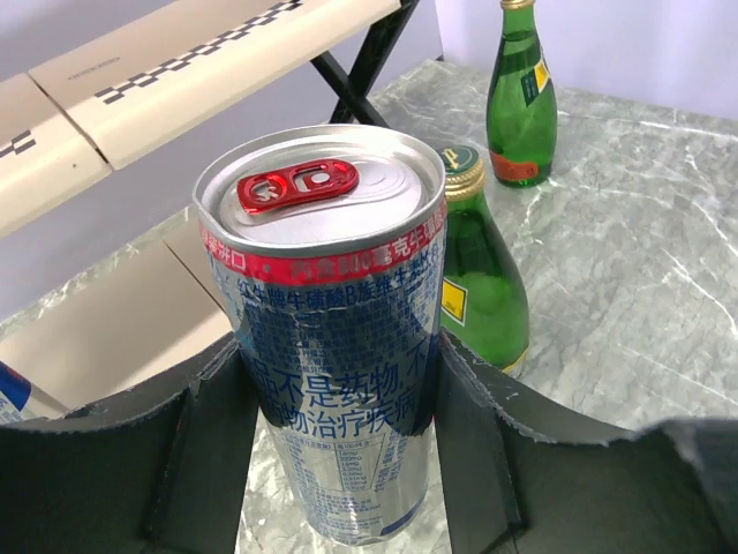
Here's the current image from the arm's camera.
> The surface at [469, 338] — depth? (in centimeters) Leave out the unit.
27.4
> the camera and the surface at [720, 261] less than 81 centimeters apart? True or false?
True
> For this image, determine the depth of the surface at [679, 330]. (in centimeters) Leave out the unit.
32.6
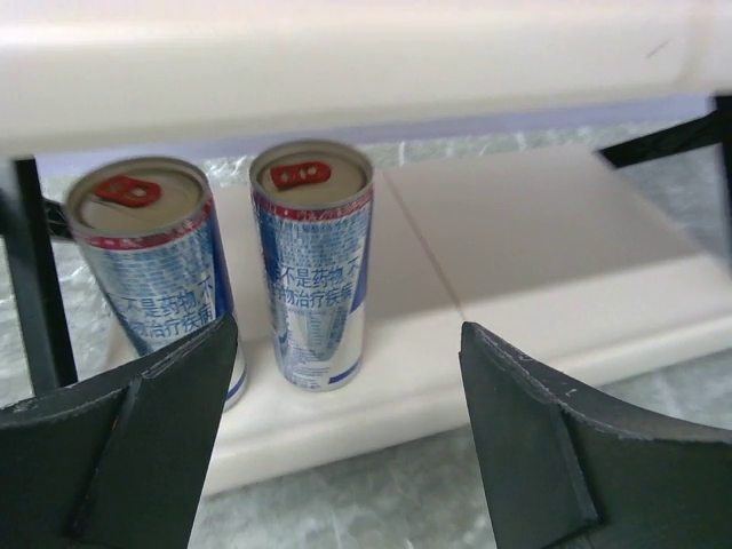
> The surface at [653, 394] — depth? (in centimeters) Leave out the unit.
30.2
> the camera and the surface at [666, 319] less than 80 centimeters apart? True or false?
True
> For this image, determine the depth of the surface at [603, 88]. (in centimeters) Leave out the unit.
12.0
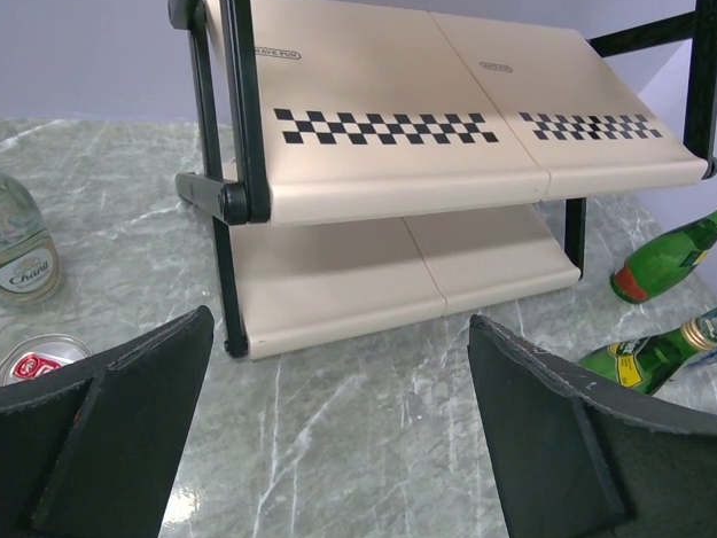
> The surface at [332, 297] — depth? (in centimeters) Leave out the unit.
48.4
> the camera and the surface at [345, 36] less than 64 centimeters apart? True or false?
True
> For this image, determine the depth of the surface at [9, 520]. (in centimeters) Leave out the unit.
6.7
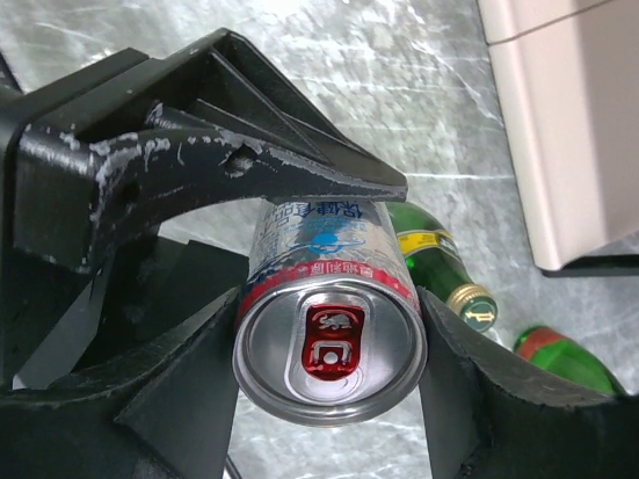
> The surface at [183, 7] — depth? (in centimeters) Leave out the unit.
34.8
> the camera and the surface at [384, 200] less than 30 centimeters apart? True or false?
True
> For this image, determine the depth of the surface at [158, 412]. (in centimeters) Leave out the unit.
8.0
